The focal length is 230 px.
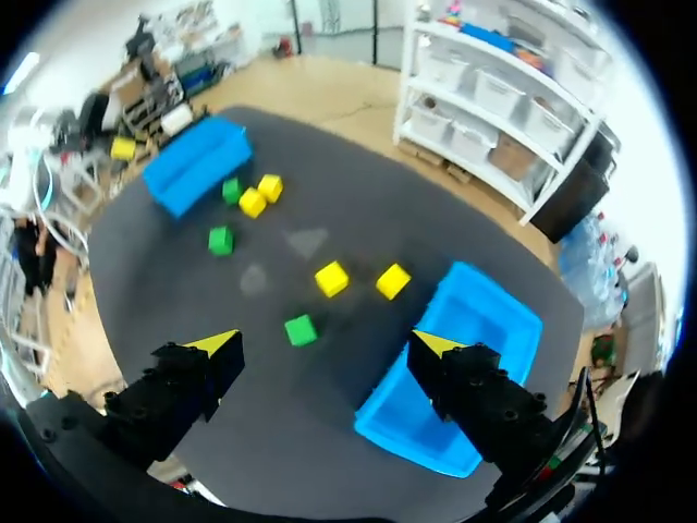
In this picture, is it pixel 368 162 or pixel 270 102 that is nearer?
pixel 368 162

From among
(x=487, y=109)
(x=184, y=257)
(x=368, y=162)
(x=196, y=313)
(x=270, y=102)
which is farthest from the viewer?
(x=270, y=102)

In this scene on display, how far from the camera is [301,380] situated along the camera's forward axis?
260 millimetres

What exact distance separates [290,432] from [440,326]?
0.245 m

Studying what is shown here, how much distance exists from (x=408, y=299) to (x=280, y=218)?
238 millimetres

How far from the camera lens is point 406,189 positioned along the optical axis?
39.1cm

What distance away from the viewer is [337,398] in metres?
0.248

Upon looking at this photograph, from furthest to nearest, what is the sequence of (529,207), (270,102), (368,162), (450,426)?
(270,102) → (529,207) → (368,162) → (450,426)

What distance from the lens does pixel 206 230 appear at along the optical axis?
1.219ft

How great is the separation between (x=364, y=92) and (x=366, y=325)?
7.941 feet

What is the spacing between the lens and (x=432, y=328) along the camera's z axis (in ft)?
0.912

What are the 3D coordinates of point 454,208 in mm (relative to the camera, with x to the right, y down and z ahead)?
(215, -82, 369)

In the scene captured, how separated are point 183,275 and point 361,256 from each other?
0.299 metres

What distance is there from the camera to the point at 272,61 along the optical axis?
109.65 inches

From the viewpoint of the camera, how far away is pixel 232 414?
9.30 inches

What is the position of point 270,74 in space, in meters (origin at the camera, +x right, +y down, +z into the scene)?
(-0.898, -2.516, 2.402)

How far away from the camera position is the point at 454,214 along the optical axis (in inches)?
14.29

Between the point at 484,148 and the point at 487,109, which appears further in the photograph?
the point at 484,148

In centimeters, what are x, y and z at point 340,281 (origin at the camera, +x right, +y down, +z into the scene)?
(0.7, 3.4, 28.8)

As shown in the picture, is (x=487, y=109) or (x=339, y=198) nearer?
(x=339, y=198)

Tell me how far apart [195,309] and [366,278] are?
0.876 ft

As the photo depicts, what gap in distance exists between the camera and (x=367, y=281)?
31.7cm

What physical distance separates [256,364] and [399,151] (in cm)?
156.6
